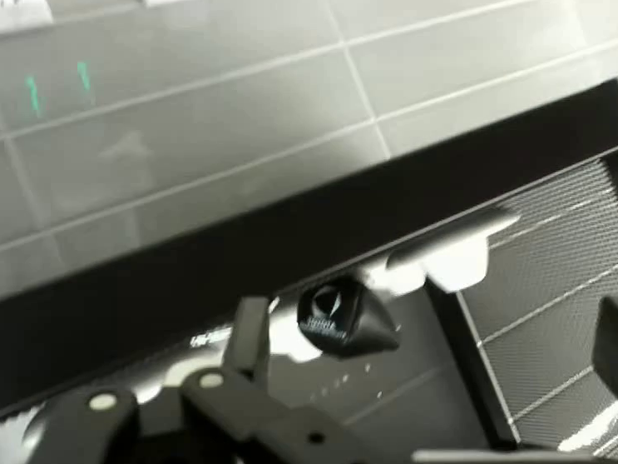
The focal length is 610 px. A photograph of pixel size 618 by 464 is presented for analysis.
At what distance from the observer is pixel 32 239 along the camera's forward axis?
0.382 meters

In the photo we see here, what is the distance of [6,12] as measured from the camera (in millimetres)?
394

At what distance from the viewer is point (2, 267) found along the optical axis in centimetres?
37.3

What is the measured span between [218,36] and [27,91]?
0.136 m

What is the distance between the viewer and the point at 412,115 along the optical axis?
0.504 metres

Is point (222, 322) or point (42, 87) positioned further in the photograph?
point (42, 87)

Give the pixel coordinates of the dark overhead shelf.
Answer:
(76,329)

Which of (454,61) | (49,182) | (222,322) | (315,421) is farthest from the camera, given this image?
(454,61)

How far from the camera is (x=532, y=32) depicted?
565mm

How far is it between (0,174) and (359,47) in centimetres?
28.1

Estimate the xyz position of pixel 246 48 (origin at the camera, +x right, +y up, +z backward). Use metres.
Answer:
(-0.046, 0.135, -0.454)

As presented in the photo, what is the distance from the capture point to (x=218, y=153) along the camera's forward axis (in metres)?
0.435

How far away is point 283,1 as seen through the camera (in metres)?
0.471

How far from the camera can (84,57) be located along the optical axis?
0.409 m

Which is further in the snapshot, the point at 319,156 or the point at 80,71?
the point at 319,156

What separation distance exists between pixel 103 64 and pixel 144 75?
2.7 centimetres

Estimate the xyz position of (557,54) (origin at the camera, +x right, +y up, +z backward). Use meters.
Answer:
(0.234, 0.167, -0.572)

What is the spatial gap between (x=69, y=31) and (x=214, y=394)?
1.200ft
